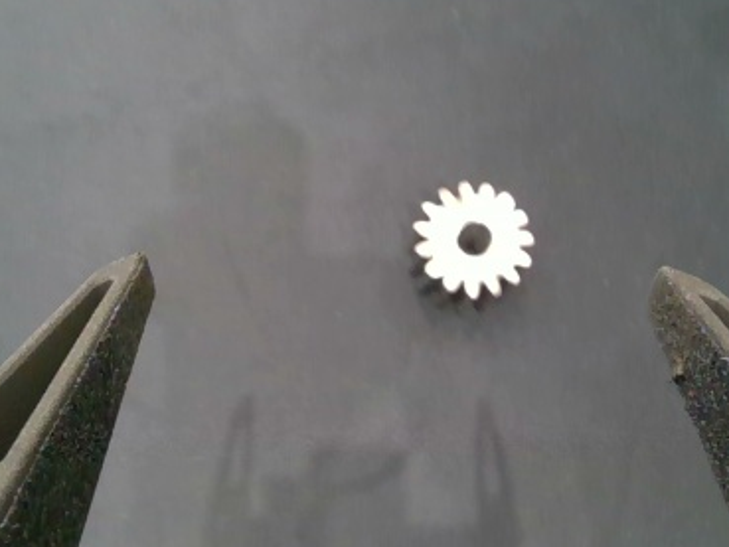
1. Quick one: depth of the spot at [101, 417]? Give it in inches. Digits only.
3.9
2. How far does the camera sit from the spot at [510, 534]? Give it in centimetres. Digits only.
27.0
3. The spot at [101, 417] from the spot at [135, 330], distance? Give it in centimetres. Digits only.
2.2
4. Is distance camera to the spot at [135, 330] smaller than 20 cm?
Yes.
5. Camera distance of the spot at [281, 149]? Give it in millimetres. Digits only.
307
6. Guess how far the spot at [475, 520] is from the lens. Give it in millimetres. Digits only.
271
